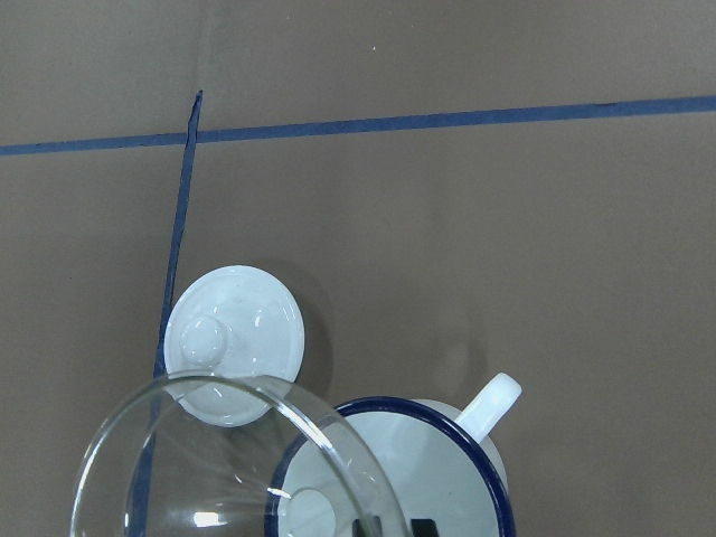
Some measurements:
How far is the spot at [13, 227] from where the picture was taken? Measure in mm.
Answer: 468mm
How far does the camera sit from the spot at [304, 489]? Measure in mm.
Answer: 228mm
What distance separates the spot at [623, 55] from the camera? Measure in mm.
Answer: 324mm
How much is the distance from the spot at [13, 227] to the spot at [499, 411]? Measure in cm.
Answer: 45.1cm
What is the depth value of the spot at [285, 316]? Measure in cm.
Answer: 34.9cm
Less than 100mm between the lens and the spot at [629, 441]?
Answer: No
